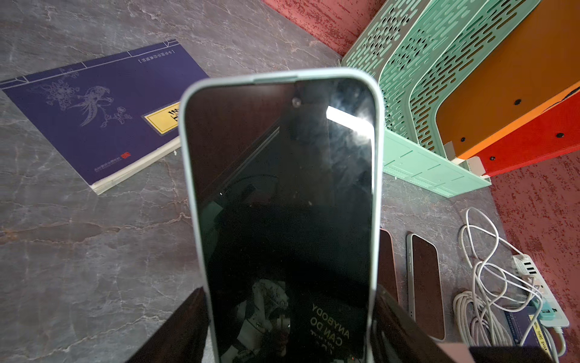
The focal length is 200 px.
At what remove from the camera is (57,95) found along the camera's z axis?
20.4cm

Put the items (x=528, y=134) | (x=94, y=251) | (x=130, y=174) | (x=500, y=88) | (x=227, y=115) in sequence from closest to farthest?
(x=227, y=115), (x=94, y=251), (x=130, y=174), (x=500, y=88), (x=528, y=134)

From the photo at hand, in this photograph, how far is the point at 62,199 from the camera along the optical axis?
0.19 m

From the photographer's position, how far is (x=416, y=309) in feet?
1.06

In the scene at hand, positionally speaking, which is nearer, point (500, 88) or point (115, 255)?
point (115, 255)

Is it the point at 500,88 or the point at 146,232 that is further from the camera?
the point at 500,88

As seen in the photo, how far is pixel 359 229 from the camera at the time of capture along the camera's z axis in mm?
79

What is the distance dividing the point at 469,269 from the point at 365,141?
0.56 metres

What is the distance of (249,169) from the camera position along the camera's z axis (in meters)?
0.08

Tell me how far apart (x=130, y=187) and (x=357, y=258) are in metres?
0.23

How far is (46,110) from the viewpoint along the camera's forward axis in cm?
19.5

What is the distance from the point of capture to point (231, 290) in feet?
0.28

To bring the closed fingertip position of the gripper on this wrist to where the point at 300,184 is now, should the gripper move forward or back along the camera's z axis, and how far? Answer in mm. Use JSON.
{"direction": "back", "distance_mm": 17}

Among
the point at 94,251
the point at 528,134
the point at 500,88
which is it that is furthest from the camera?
the point at 528,134

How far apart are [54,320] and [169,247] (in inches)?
3.46

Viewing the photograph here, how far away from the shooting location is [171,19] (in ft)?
1.03

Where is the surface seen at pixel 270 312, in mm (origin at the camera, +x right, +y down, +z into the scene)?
(-7, 53, 87)

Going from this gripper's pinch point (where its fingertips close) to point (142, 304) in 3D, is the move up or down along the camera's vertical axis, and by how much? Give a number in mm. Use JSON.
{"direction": "down", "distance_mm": 56}

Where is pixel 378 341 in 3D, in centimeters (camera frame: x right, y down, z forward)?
(3.7, 6.2, 8.2)

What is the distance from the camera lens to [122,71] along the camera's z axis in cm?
24.3

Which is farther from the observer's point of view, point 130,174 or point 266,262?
point 130,174

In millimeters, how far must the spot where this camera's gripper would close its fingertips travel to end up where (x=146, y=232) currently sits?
181

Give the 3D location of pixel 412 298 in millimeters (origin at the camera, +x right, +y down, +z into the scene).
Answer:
(203, 181, 331)

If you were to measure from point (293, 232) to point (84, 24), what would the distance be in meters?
0.36

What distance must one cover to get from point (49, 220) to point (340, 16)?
0.60 m

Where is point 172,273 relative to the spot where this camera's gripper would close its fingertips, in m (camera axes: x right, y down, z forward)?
(-0.115, 0.038, 0.108)

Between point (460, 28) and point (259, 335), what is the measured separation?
1.604ft
